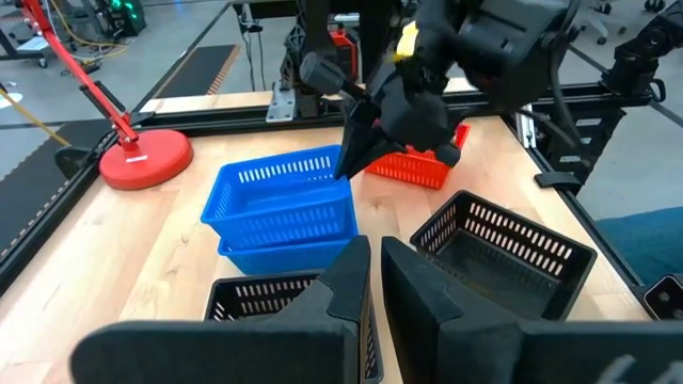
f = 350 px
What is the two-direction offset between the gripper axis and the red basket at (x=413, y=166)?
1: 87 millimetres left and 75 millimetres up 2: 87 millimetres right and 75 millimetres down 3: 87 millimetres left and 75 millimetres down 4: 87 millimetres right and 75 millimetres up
2
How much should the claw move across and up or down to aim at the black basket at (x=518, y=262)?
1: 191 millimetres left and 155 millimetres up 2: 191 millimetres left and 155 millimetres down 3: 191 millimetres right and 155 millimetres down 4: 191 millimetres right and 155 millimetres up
3
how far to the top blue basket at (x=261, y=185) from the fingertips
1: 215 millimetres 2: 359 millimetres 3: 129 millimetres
2
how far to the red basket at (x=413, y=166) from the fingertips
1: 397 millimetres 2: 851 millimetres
1
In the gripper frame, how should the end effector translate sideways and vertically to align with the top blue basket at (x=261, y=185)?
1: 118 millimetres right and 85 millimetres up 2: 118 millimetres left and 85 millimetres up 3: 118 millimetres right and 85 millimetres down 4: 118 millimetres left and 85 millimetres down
4
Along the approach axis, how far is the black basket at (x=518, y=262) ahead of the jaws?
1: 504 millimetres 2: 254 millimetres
2
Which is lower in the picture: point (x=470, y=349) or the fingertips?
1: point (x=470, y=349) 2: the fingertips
1
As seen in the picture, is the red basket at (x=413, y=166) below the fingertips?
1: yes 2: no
2
